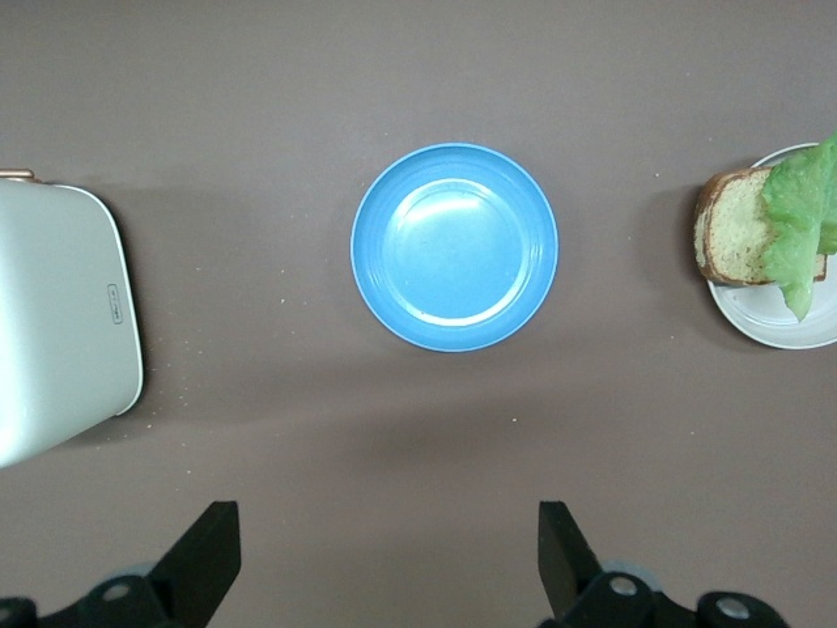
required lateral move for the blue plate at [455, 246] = right
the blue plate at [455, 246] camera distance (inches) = 19.7
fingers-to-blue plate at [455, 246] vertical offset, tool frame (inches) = up 4.1
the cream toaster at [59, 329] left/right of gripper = left
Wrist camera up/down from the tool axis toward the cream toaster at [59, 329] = up
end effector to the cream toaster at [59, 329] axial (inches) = 9.4
